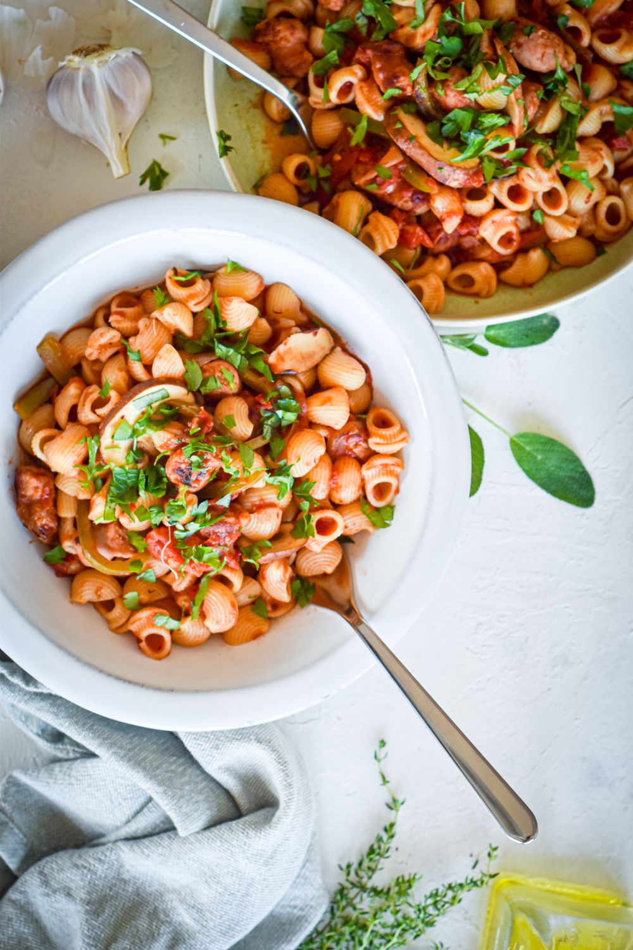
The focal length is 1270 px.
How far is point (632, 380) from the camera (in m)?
0.632
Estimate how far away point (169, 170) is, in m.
0.599
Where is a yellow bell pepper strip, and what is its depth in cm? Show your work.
Pixel: (94, 553)
Edge pixels: (77, 522), (137, 573)
Size in the image = √((137 − 77)² + (573 − 522)²) = 79 px
Real size ≈ 3.2 cm
Distance = focal length × real size / size in the image = 1270 × 3.2 / 79 = 51.4 cm
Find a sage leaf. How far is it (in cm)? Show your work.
Pixel: (553, 467)
Edge pixels: (511, 435), (593, 501)
Size in the image = √((593 − 511)² + (501 − 435)²) = 105 px
Real size ≈ 5.2 cm
Distance = focal length × real size / size in the image = 1270 × 5.2 / 105 = 62.9 cm
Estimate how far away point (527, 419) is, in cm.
62.9
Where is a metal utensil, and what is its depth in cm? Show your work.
Pixel: (430, 710)
Edge pixels: (321, 576), (532, 838)
Size in the image = √((532 − 321)² + (838 − 576)²) = 336 px
Real size ≈ 12.8 cm
Distance = focal length × real size / size in the image = 1270 × 12.8 / 336 = 48.4 cm
